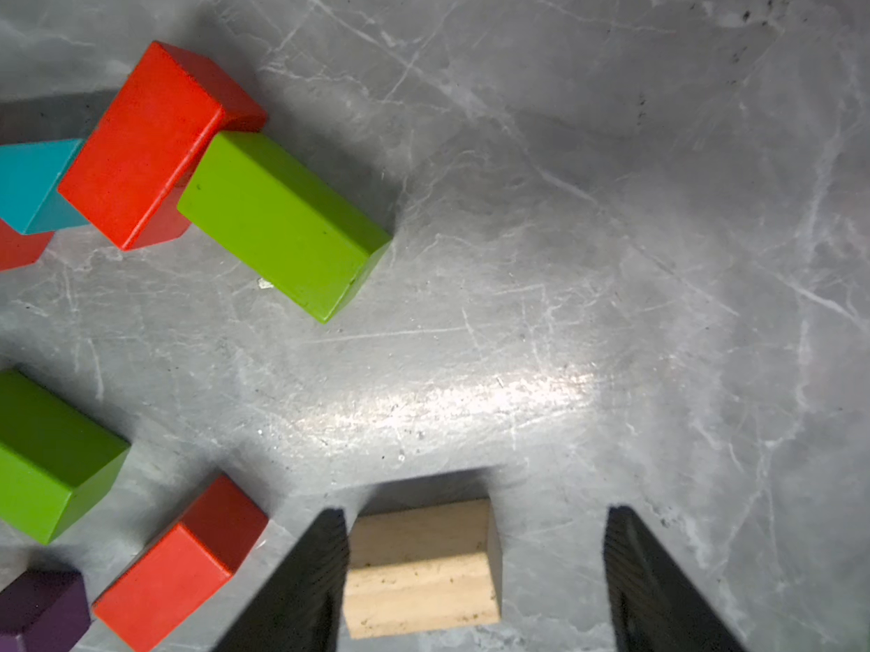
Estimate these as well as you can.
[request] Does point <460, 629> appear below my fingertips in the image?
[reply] yes
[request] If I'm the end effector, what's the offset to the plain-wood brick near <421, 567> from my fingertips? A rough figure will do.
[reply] 13 millimetres left; 83 millimetres down; 48 millimetres forward
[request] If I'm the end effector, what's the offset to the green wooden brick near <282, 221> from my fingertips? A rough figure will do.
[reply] 56 millimetres left; 34 millimetres up; 78 millimetres forward
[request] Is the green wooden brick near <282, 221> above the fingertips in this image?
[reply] yes
